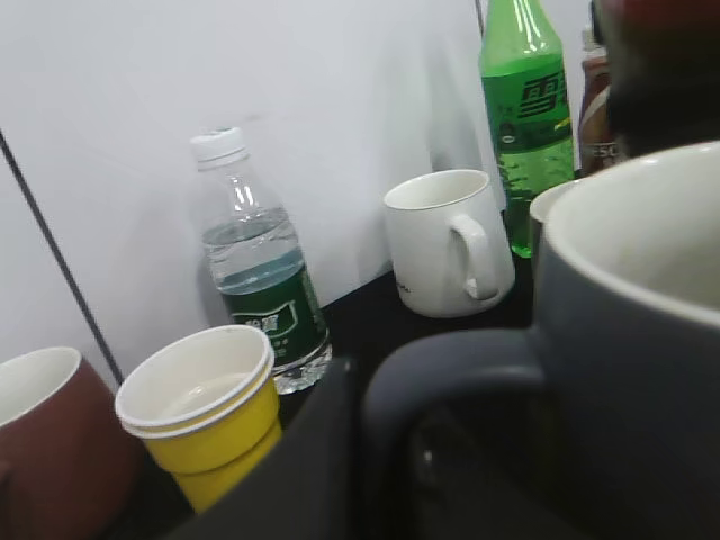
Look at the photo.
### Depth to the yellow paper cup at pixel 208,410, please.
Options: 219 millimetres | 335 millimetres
219 millimetres

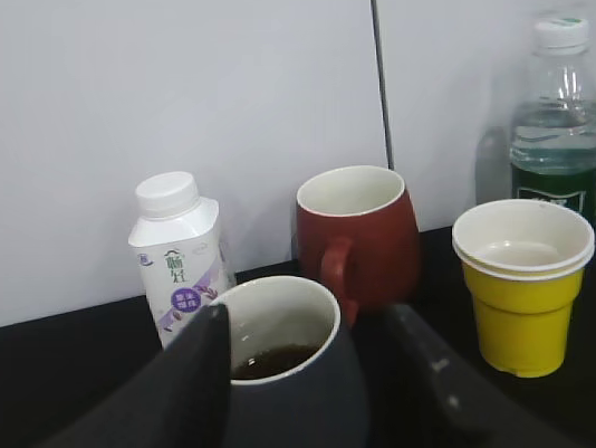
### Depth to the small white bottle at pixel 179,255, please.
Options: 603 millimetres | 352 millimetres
352 millimetres

